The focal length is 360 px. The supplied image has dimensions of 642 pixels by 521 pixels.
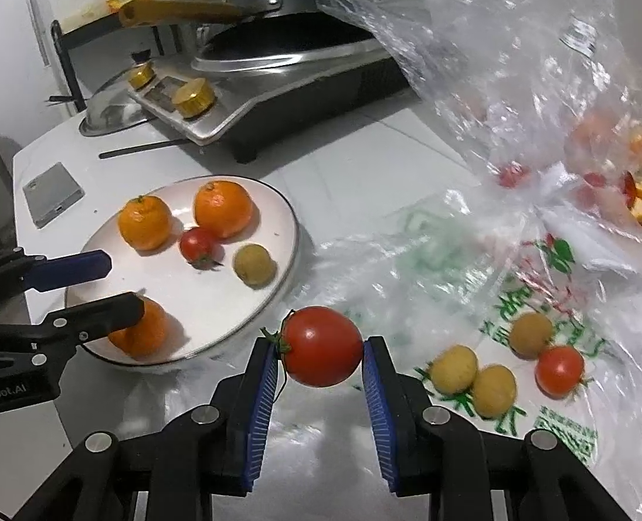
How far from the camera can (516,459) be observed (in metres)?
0.064

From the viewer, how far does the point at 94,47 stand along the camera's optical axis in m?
0.883

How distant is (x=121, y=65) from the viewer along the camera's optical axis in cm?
98.7

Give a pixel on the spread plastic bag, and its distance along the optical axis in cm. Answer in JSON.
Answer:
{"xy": [617, 338], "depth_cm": 15.2}

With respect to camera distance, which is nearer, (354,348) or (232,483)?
(232,483)

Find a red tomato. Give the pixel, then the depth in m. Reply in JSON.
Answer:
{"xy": [323, 341], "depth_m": 0.111}

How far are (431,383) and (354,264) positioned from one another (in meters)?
0.090

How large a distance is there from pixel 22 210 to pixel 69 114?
108.4 cm

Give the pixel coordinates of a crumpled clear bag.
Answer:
(511,45)

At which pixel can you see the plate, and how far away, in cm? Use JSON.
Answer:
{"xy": [218, 302], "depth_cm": 22.6}

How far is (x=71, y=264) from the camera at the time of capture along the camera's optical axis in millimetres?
185

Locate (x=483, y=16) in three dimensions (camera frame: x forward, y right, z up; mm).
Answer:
(216, 129, 192)

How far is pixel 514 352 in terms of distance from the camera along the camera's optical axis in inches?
7.29

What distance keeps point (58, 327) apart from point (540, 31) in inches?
14.66

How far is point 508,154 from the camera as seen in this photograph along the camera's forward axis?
264 mm

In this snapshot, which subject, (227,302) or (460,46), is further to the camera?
(460,46)

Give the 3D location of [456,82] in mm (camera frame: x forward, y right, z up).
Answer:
(305, 133, 174)

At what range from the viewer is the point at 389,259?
223 millimetres

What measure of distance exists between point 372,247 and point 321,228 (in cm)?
5.6

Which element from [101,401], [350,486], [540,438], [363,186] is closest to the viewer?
[540,438]

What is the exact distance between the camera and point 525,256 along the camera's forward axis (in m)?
0.191
